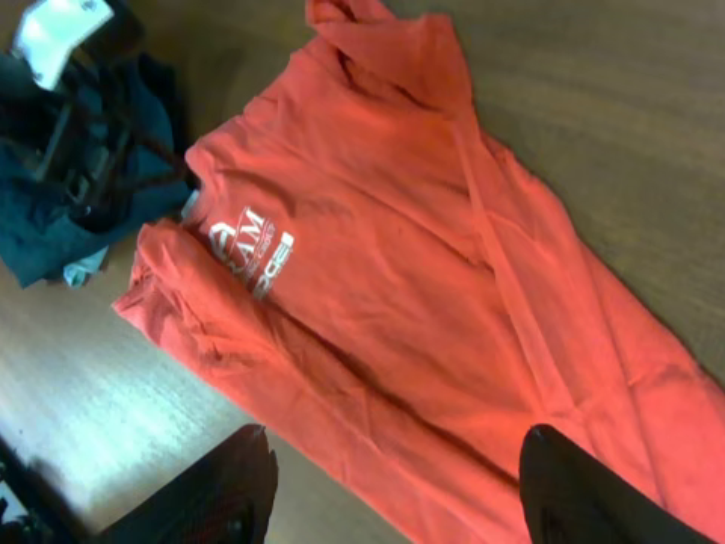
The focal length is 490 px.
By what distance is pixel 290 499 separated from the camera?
17.67 inches

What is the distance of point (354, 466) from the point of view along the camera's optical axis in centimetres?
41.5

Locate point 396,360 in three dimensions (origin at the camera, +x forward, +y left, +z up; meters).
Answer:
(0.425, -0.030, -0.077)

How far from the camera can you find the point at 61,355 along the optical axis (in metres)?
0.620

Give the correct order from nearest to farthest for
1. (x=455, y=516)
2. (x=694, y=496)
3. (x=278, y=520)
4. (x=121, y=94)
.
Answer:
(x=694, y=496) < (x=455, y=516) < (x=278, y=520) < (x=121, y=94)

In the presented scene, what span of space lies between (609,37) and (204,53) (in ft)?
1.518

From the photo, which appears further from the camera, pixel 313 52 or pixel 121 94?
pixel 121 94

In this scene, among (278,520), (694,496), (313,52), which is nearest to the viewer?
(694,496)

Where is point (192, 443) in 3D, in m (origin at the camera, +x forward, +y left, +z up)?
(0.508, 0.172, -0.174)

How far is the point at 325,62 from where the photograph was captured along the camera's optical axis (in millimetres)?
500

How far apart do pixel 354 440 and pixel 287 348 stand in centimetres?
10.4

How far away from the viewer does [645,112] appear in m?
0.376

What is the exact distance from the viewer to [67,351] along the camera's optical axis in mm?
618

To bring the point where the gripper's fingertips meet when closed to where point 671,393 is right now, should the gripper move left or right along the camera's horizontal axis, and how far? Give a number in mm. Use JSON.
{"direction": "right", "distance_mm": 208}

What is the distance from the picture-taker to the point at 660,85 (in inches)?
14.77

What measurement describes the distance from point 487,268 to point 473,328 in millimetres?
52

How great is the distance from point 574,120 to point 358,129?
0.202 metres

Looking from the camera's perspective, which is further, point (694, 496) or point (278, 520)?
point (278, 520)

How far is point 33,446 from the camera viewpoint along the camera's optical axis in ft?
1.999

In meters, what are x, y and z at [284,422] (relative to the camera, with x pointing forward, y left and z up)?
(0.456, 0.071, -0.138)

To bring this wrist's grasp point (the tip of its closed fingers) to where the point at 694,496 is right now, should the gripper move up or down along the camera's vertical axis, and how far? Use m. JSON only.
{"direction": "down", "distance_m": 0.115}

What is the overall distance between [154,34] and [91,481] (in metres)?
0.559

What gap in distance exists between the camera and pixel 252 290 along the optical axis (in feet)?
1.670

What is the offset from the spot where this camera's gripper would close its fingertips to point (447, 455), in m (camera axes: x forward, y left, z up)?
(0.288, -0.062, -0.110)

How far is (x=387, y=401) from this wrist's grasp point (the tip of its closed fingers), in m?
0.331

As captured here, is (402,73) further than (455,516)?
Yes

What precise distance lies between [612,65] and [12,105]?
1.458 ft
